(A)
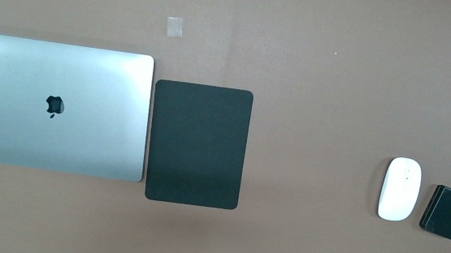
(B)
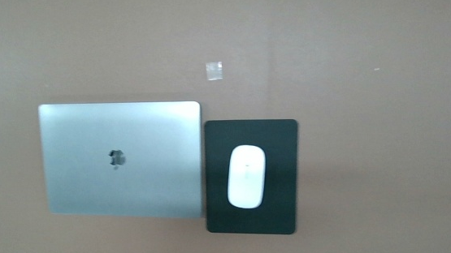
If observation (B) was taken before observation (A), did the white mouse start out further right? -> No
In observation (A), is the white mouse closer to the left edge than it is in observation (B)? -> No
